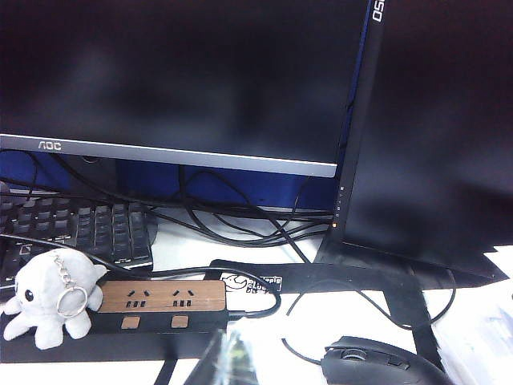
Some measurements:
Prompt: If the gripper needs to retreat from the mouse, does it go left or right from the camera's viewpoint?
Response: left

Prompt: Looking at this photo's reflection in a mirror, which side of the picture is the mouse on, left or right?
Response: left

